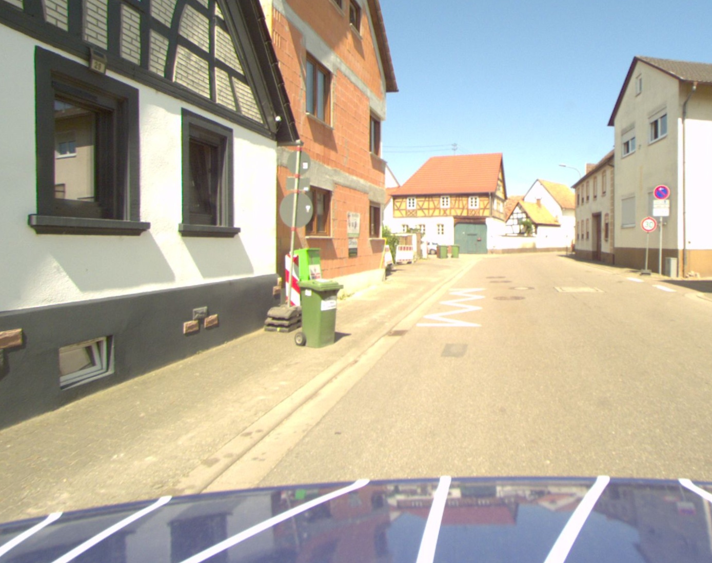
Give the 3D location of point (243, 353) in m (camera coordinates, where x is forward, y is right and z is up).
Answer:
(7.12, -1.48, -0.99)

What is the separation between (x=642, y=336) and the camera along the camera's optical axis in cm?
724

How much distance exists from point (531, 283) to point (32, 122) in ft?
49.0

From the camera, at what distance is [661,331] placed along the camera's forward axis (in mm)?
7522

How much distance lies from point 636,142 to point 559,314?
627 inches

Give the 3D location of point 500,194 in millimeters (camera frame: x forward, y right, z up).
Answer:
(49198, 16267, 9647)

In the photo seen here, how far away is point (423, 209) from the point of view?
49799mm

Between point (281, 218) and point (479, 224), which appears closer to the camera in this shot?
point (281, 218)

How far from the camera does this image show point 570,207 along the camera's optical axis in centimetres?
5489

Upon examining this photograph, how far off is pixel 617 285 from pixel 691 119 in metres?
7.93

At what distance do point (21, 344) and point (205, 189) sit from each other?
322 cm

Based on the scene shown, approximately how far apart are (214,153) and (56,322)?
10.0ft

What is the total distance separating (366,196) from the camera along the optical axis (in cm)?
1451

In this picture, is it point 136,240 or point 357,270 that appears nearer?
point 136,240

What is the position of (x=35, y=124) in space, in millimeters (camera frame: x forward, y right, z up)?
(4490, -2643, 1355)

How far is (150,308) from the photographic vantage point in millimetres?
5782

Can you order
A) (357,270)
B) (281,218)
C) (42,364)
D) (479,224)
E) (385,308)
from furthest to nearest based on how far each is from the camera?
(479,224) > (357,270) > (385,308) > (281,218) > (42,364)

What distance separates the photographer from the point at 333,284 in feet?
40.4

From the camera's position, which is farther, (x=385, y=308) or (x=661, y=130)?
(x=661, y=130)

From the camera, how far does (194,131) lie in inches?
250

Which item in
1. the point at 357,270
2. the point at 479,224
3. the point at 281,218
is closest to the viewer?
the point at 281,218

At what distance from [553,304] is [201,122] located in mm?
8630

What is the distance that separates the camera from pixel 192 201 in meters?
6.93
